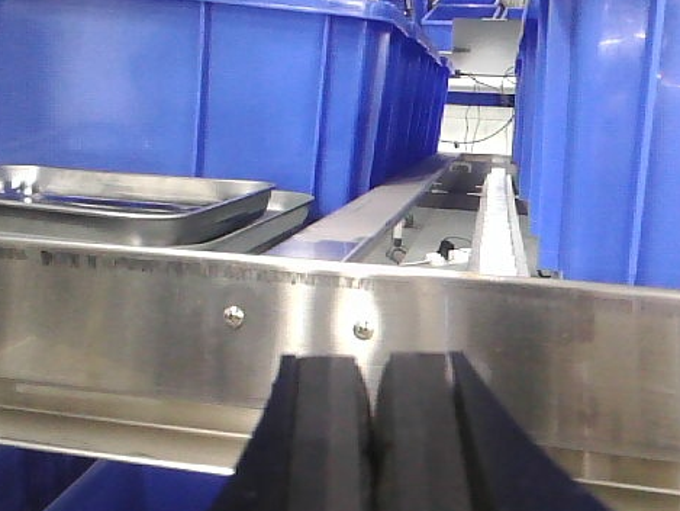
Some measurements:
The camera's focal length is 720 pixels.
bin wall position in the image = column 161, row 86
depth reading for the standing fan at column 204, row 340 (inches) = Standing fan not found.
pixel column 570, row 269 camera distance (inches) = 12
